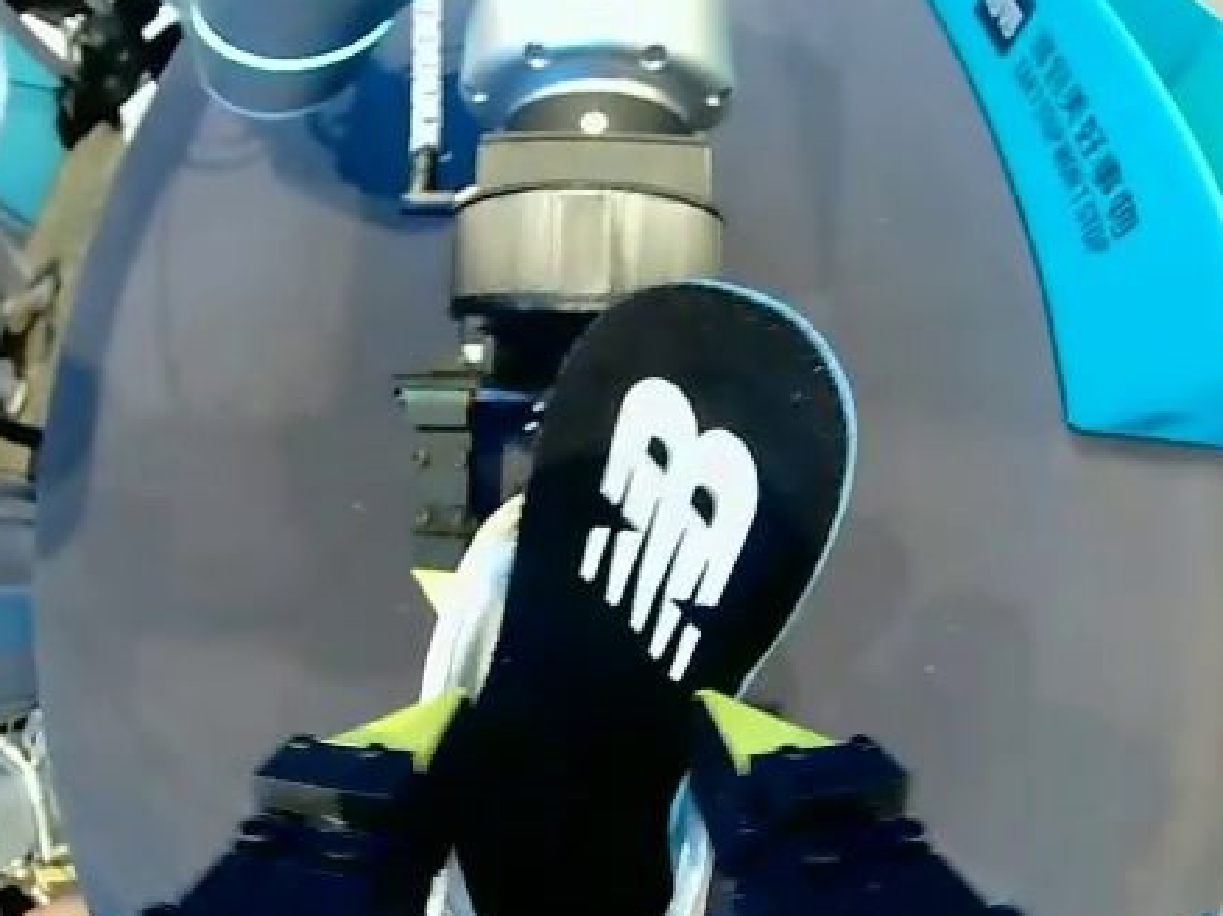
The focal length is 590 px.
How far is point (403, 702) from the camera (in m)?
0.244
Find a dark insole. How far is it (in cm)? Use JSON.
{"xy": [696, 437], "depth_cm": 10.3}
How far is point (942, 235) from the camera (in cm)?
25.5
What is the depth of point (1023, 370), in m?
0.241
